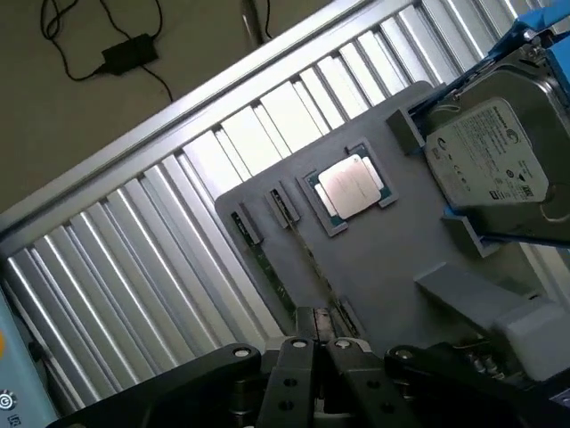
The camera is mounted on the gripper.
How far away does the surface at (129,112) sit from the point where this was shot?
The camera is 45.9 inches from the surface at (129,112).
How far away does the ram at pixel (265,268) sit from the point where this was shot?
The camera is 11.5 inches from the ram at pixel (265,268).
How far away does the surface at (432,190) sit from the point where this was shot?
The camera is 11.4 inches from the surface at (432,190).
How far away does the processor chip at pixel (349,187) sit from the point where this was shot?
The camera is 11.0 inches from the processor chip at pixel (349,187).
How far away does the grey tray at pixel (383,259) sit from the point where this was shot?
The camera is 11.6 inches from the grey tray at pixel (383,259).
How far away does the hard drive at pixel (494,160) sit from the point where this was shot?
The camera is 7.9 inches from the hard drive at pixel (494,160).
